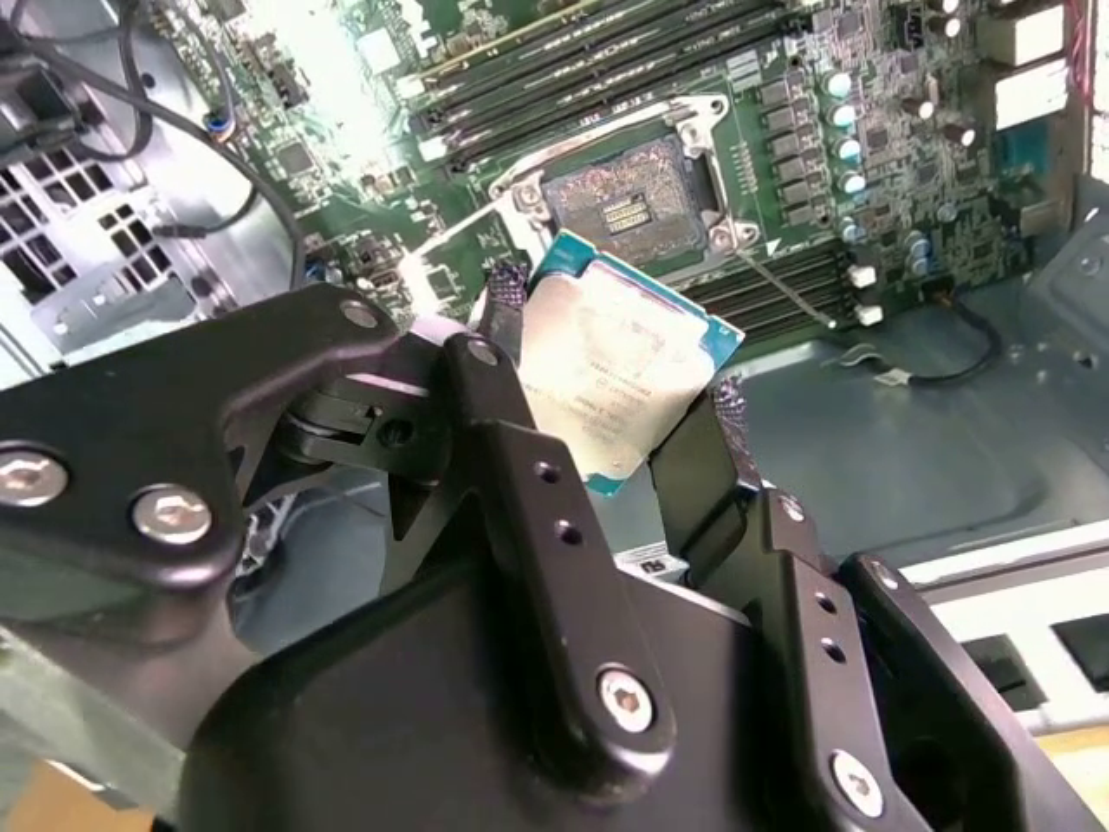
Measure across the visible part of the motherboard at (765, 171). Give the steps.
True span: about 32.0 cm
Endpoints: (262, 171), (1047, 171)
Span in pixels = 1047 - 262 = 785 px
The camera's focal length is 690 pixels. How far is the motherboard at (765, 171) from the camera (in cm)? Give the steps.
Depth = focal length * true span / span in pixels = 690 * 32.0 / 785 = 28.1 cm
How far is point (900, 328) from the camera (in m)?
0.313
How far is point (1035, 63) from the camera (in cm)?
23.5
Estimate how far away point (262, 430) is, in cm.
8.7
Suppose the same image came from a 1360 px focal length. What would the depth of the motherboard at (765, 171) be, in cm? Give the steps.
Depth = focal length * true span / span in pixels = 1360 * 32.0 / 785 = 55.4 cm
